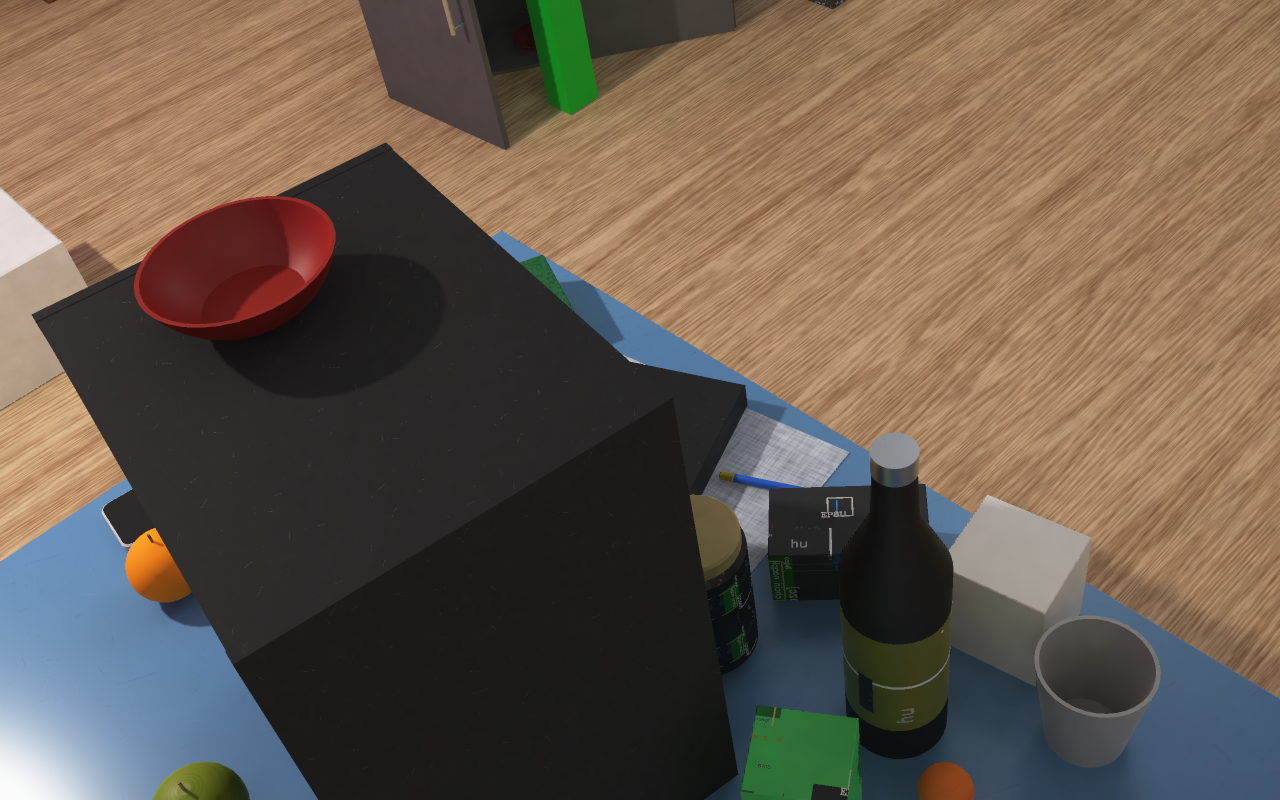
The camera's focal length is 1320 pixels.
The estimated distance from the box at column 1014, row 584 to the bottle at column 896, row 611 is 15.4 cm.
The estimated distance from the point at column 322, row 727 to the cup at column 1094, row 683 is 58.5 cm.
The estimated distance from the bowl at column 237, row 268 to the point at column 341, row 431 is 17.6 cm.
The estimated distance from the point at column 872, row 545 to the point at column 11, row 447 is 191.3 cm.
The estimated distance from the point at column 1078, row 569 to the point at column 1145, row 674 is 9.2 cm.
